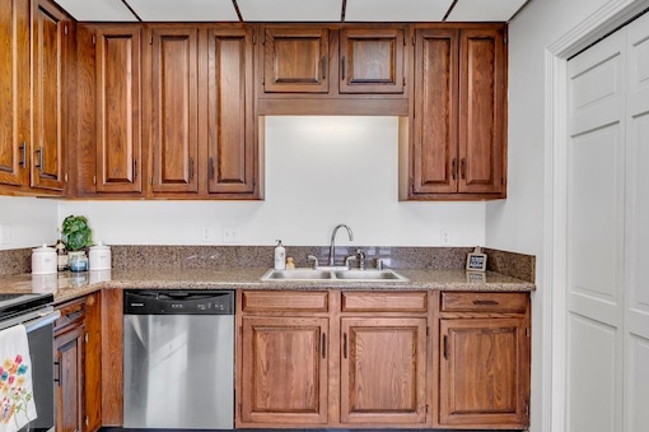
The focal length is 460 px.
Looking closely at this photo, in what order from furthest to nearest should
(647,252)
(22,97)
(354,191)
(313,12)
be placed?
(354,191)
(313,12)
(22,97)
(647,252)

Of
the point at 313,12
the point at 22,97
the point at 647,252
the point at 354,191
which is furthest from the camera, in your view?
the point at 354,191

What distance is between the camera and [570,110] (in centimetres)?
224

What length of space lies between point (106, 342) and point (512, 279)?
2.27 m

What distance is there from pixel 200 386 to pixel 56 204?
160 centimetres

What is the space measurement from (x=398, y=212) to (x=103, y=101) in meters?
1.97

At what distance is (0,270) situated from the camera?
2.51 meters

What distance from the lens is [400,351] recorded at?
8.20ft

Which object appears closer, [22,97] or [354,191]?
[22,97]

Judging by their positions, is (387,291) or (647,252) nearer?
(647,252)

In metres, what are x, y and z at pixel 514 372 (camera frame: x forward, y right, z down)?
(2.51, 1.02, 0.84)

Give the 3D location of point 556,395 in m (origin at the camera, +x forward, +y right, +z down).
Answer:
(2.29, 1.14, 0.88)

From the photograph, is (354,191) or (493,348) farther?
(354,191)

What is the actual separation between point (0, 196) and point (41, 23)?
3.15 feet

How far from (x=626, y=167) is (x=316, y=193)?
1.77m

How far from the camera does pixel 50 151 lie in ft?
8.14

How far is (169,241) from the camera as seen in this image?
310cm

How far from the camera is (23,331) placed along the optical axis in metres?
1.67

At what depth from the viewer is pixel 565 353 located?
228cm

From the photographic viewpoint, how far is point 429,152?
9.19 ft

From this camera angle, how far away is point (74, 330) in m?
2.27

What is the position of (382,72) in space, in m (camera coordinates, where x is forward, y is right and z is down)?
(2.79, 0.34, -0.86)

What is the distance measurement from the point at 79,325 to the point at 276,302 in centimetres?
100
